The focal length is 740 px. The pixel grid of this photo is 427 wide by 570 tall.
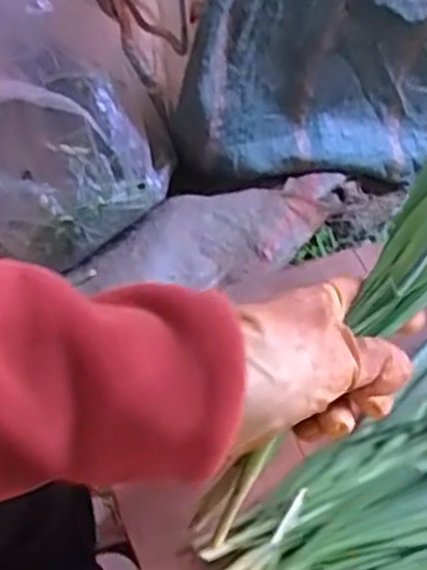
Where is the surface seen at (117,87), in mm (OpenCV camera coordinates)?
(-107, -219, 854)

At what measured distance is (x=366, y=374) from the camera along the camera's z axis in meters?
0.326

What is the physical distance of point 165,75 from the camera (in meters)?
0.990

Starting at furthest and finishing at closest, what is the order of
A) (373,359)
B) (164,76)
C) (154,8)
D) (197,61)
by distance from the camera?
(164,76) > (154,8) > (197,61) > (373,359)

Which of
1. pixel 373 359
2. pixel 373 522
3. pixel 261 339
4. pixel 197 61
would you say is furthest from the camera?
pixel 197 61

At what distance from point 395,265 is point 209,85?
0.555m

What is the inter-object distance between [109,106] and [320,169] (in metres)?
0.312

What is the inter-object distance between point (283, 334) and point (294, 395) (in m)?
0.026

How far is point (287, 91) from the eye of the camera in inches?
36.52

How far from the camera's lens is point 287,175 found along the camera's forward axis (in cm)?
98.8

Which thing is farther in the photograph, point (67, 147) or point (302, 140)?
point (302, 140)

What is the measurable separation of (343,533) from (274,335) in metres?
0.156

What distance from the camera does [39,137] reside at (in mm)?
863

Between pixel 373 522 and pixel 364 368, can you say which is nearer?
pixel 364 368

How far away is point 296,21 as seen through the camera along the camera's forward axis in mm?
848

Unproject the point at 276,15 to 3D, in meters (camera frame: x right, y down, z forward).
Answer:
(0.069, -0.290, 0.831)

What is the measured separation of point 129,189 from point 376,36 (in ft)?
1.158

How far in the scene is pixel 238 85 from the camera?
88.8 centimetres

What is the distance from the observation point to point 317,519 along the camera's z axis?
1.313 feet

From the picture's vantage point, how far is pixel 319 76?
3.044ft

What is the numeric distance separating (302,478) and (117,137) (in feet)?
1.714

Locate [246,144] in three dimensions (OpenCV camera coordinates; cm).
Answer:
(4.2, -17.4, 94.7)
